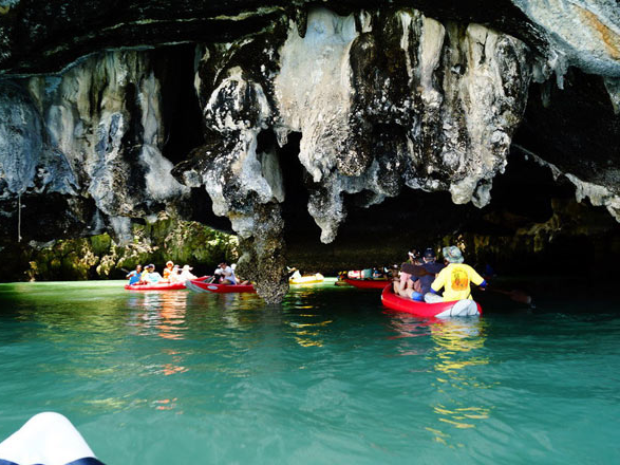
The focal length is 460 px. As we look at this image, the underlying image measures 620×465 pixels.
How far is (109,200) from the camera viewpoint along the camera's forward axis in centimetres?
809

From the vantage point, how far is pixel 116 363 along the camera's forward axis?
538 cm

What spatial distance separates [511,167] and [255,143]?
6.14m

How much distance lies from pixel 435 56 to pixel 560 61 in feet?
4.98

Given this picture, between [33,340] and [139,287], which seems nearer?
[33,340]

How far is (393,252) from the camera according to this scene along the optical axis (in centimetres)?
1499

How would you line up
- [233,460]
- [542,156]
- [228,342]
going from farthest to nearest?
[542,156] → [228,342] → [233,460]

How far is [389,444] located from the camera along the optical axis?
2.97m

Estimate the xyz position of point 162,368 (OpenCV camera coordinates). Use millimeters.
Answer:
(-1606, 1475, 5045)

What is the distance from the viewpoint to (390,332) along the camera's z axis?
283 inches

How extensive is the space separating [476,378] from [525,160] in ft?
21.3

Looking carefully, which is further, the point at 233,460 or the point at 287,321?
the point at 287,321

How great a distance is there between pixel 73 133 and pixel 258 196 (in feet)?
10.9

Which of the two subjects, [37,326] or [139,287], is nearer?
[37,326]

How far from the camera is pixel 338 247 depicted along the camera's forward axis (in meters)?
14.2

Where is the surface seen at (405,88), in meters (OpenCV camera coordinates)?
(1.29, -1.96, 6.24)

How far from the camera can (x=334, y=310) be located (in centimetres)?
1087

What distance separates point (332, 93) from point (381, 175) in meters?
1.64

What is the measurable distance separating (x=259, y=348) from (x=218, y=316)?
4.10 m

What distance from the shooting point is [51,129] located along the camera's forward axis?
7.71 m

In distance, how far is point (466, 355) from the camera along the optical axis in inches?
211

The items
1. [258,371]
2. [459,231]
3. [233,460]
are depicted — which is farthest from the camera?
[459,231]

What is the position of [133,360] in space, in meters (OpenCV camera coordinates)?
(-2.08, 1.51, 5.48)
